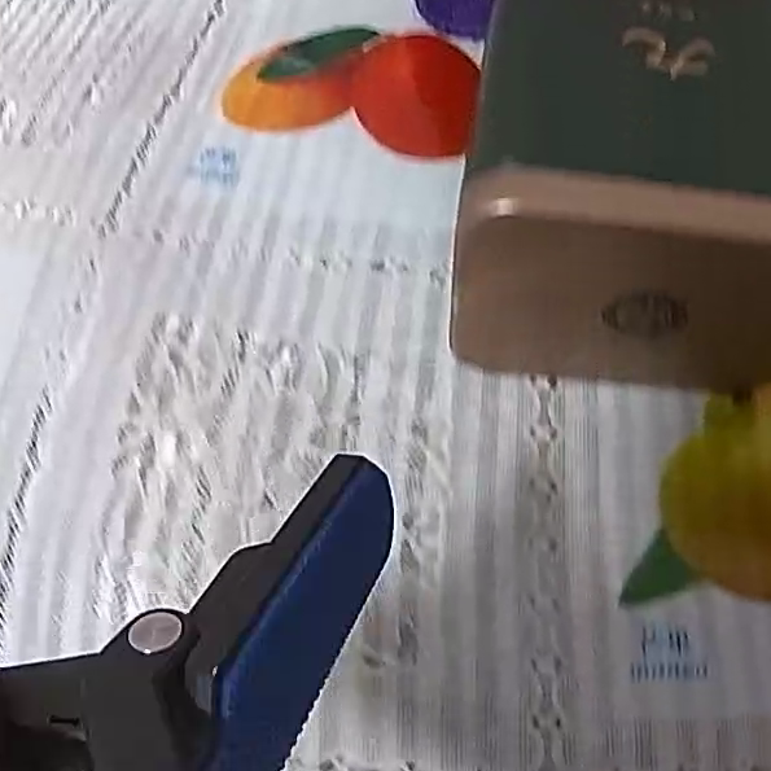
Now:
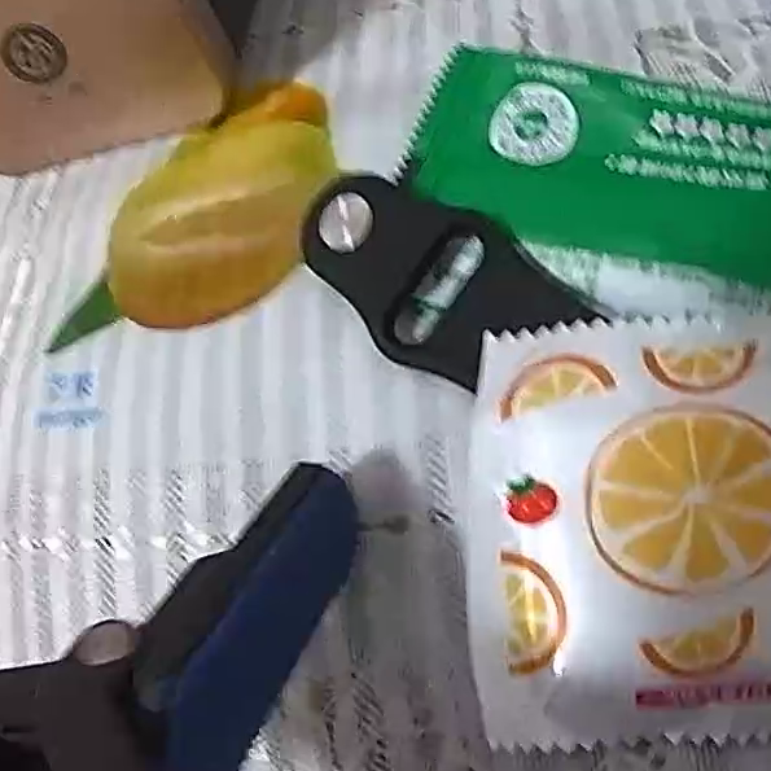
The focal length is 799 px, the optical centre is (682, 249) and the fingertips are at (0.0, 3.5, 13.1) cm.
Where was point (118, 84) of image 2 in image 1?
[695, 355]
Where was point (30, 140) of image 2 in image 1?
[544, 358]
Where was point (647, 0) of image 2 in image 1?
out of view
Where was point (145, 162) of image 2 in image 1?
[675, 417]
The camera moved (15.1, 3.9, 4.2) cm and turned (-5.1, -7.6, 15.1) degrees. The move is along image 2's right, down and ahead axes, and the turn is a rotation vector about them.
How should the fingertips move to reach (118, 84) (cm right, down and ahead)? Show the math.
Match in image 1: (695, 355)
Lens distortion: too large to triangulate
Depth ≈ 13.6 cm
Right of the camera ≈ -12.0 cm
Down from the camera ≈ -3.5 cm
Offset = (right, down, depth) - fingertips = (-12.0, -3.5, 13.6) - (0.0, 3.5, 13.1) = (-12.0, -7.0, 0.5) cm
Is that point where the fingertips would close? no
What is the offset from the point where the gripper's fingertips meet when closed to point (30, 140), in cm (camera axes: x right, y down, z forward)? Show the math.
Match in image 1: (544, 358)
Lens distortion: too large to triangulate
Depth ≈ 13.9 cm
Right of the camera ≈ -15.3 cm
Down from the camera ≈ -2.5 cm
Offset = (right, down, depth) - fingertips = (-15.3, -2.5, 13.9) - (0.0, 3.5, 13.1) = (-15.3, -6.0, 0.8) cm
Is that point where the fingertips would close? no
